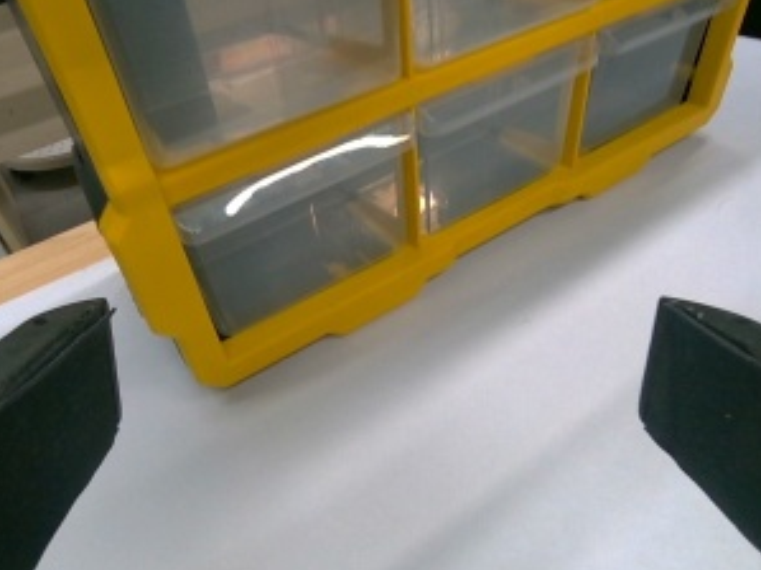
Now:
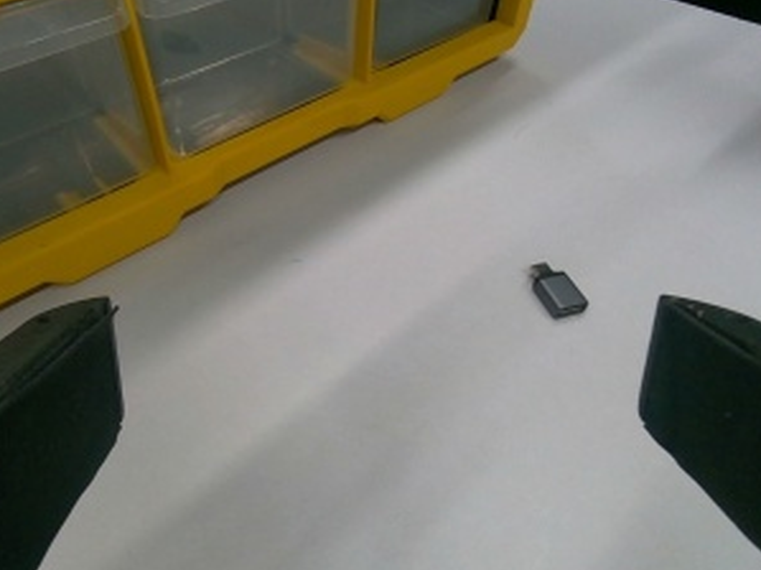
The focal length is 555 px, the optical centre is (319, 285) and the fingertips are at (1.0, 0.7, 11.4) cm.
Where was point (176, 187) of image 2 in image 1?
[427, 258]
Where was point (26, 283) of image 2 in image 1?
[316, 334]
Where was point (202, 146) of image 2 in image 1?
[441, 226]
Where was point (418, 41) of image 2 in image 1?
[616, 127]
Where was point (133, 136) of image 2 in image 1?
[395, 220]
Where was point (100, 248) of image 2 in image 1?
[366, 307]
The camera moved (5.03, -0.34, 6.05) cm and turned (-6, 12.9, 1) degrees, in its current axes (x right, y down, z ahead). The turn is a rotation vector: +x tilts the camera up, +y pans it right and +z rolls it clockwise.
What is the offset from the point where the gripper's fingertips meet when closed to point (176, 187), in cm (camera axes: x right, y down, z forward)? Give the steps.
Same point in image 1: (427, 258)
Lens distortion: small
Corrected for the turn = (427, 258) rotated by (6, -12.9, -1) degrees = (300, 199)
Parallax in x = 300 - 176 = 124 px
Pixels from centre = 300 - 319 = -19 px
Depth = (focal length * move right - pixels from centre * move ahead) / parallax = (555 * 5.03 - (-19) * 6.05) / 124 = (2791.65 - (-114.95)) / 124 = 2906.6 / 124 = 23.4 cm
Right of the camera = (x - centre x) * depth / focal length = (176 - 319) * 23.4 / 555 = -6.0 cm
Down from the camera = (y - centre y) * depth / focal length = (187 - 285) * 23.4 / 555 = -4.1 cm
Offset = (right, down, depth) - fingertips = (-6.0, -4.1, 23.4) - (1.0, 0.7, 11.4) = (-7.0, -4.8, 12.0) cm
Would the fingertips close on that exact spot? no
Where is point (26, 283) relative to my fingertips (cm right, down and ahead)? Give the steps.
Same point in image 1: (316, 334)
Lens distortion: small
Corrected for the turn = (316, 334) rotated by (6, -12.9, -1) degrees = (189, 277)
Parallax in x = 189 - 26 = 163 px
Pixels from centre = 189 - 319 = -130 px
Depth = (focal length * move right - pixels from centre * move ahead) / parallax = (555 * 5.03 - (-130) * 6.05) / 163 = (2791.65 - (-786.5)) / 163 = 3578.15 / 163 = 22.0 cm
Right of the camera = (x - centre x) * depth / focal length = (26 - 319) * 22.0 / 555 = -11.6 cm
Down from the camera = (y - centre y) * depth / focal length = (283 - 285) * 22.0 / 555 = -0.1 cm
Offset = (right, down, depth) - fingertips = (-11.6, -0.1, 22.0) - (1.0, 0.7, 11.4) = (-12.6, -0.8, 10.6) cm
Would the fingertips close on that exact spot? no
